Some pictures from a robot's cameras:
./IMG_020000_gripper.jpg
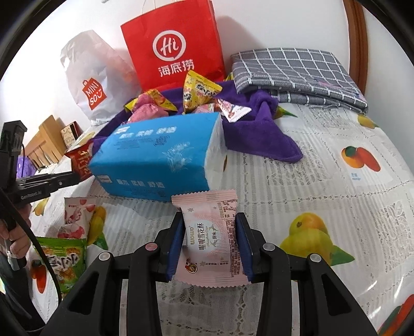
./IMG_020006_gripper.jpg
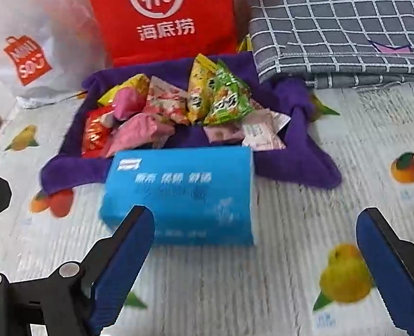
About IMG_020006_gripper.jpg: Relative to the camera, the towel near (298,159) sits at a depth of 31 cm.
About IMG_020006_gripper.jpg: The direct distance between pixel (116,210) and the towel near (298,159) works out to 20 cm.
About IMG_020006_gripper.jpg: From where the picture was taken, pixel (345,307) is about 23 cm away.
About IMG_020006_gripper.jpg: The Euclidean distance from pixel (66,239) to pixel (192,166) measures 20 cm.
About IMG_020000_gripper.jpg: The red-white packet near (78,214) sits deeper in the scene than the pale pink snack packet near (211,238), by 5 cm.
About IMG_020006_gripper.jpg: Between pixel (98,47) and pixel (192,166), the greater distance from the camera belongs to pixel (98,47).
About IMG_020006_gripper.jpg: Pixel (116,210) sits 28 cm from the camera.
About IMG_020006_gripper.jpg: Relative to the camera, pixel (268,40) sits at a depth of 41 cm.
